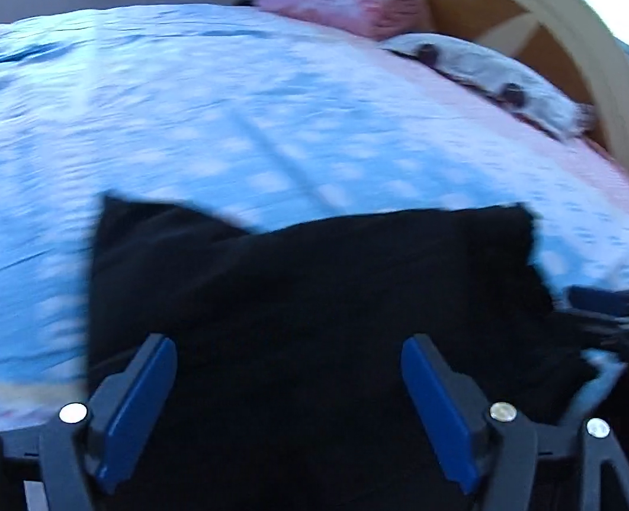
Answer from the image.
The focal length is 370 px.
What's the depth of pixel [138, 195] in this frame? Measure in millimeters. 270mm, roughly.
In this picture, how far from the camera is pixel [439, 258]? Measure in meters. It's about 0.222m away.
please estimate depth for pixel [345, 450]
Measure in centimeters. 14.4cm, roughly.
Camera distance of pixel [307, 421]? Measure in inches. Close to 5.8in.
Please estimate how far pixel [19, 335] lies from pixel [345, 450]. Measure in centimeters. About 19.1cm apart.
